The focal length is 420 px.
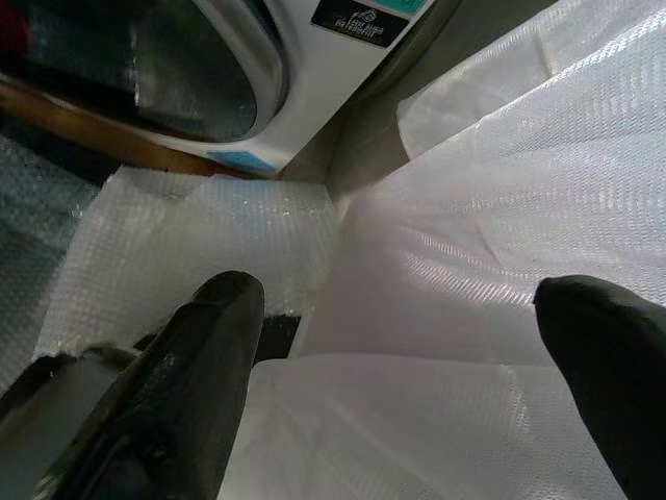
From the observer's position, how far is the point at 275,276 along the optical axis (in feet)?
1.848

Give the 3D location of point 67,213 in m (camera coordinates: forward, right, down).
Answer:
(0.558, -0.356, -0.044)

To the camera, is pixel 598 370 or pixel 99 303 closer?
pixel 598 370

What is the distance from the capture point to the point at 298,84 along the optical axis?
34.6 centimetres

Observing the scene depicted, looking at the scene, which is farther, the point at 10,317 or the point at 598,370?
the point at 10,317

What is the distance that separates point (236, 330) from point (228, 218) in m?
0.516

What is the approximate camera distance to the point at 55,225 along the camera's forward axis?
1.810ft

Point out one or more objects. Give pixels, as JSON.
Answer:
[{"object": "white woven bag", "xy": [501, 260]}]

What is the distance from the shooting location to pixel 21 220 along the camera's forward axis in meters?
0.538

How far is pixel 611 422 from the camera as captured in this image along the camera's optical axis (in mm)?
76

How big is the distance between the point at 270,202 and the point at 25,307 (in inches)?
12.75

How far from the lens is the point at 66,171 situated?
1.880 ft

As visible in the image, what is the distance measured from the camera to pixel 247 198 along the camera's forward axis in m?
0.602

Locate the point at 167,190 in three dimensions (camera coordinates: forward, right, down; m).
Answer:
(0.574, -0.228, -0.076)

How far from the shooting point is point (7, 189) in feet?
1.771

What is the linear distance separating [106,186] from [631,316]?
0.596 m

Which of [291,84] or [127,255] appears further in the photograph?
[127,255]

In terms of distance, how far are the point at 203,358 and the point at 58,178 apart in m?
0.620
